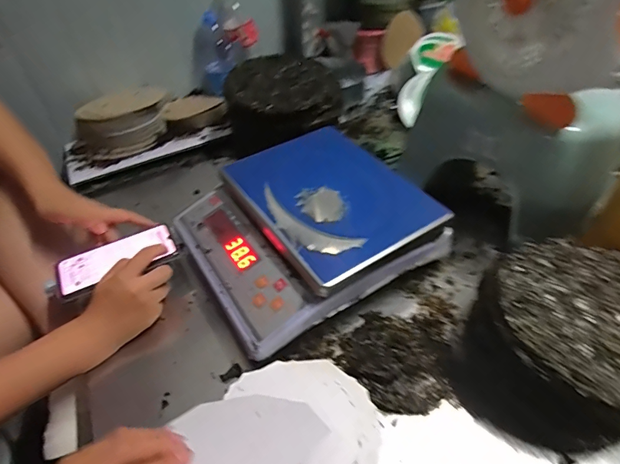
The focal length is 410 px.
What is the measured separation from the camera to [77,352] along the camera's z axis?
0.501 meters

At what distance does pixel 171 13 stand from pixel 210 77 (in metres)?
0.202

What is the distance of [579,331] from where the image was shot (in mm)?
415

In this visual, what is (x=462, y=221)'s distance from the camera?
661 mm

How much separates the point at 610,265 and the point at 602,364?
137mm

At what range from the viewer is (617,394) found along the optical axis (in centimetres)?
37.2

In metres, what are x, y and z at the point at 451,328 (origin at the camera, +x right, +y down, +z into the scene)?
(0.186, 0.127, 0.540)

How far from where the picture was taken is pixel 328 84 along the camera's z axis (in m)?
0.733

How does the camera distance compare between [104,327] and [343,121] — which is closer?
[104,327]

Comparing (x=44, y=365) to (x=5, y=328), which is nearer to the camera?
(x=44, y=365)

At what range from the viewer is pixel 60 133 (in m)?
1.119

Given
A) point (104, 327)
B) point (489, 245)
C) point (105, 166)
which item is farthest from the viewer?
point (105, 166)

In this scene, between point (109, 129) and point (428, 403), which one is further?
point (109, 129)

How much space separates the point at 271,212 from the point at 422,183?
296 mm

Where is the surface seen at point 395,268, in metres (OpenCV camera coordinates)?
(0.111, 0.048, 0.531)

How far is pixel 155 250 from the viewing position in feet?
1.824

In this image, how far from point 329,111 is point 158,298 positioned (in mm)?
425

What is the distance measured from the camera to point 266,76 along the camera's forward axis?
2.478 ft

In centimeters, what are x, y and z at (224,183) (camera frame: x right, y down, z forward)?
(-13.2, -7.5, 63.1)

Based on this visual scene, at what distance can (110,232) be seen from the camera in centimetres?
60.3

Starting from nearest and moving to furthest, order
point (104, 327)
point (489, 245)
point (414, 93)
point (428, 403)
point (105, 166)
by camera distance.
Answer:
point (428, 403) < point (104, 327) < point (489, 245) < point (105, 166) < point (414, 93)

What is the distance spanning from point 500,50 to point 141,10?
0.728m

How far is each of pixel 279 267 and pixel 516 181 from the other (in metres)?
0.347
